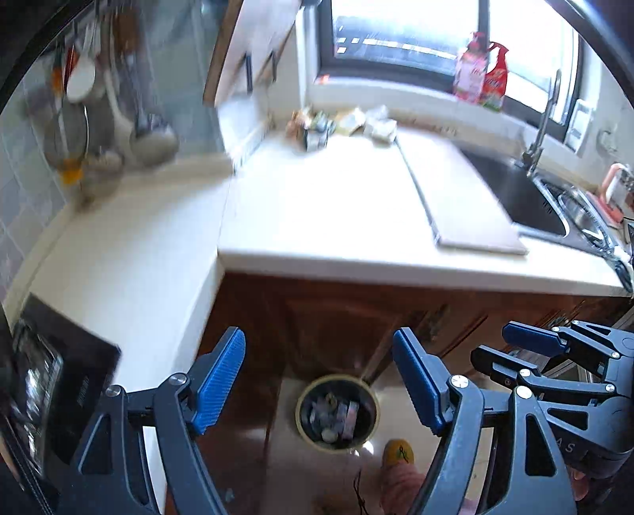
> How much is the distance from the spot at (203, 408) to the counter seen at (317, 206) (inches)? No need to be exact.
About 12 inches apart.
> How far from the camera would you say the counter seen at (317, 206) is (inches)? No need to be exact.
That's 13 inches.
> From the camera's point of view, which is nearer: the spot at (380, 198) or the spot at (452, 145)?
The nearer one is the spot at (380, 198).
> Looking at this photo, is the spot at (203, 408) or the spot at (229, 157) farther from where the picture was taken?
The spot at (229, 157) lies farther out.
